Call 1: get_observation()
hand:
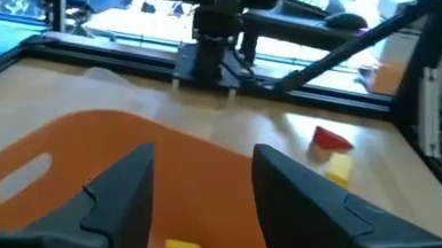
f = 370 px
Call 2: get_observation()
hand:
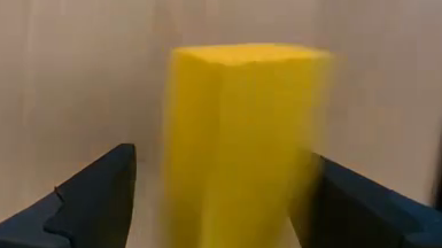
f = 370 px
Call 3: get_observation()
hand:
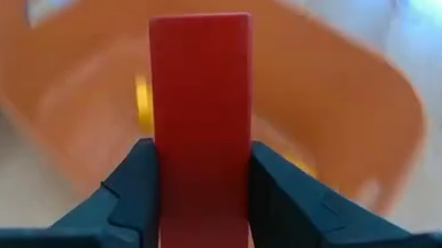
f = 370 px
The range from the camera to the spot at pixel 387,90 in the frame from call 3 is 27.9 cm.
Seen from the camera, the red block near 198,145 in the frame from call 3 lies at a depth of 9.6 cm.
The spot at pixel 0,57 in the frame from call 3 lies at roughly 28.2 cm from the camera.
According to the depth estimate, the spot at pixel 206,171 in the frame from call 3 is 9.7 cm from the camera.
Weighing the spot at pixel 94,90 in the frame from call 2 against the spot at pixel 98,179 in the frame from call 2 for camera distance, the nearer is the spot at pixel 98,179 in the frame from call 2.
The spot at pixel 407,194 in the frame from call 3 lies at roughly 36.9 cm from the camera.
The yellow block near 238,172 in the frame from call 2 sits 8.3 cm from the camera.
